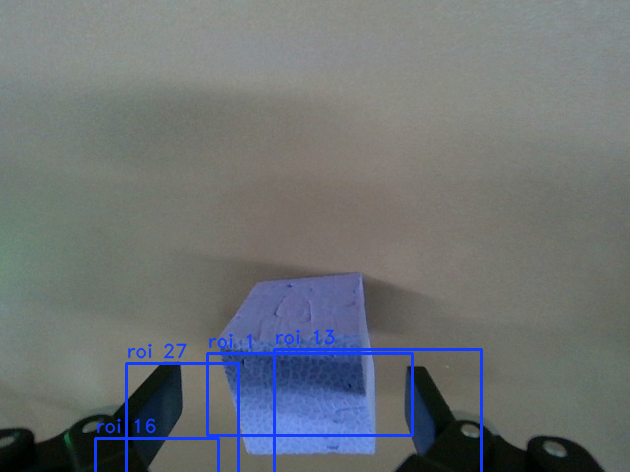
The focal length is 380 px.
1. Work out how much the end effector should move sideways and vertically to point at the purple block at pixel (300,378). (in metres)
Move 0.004 m to the right and 0.009 m up to align with the purple block at pixel (300,378).
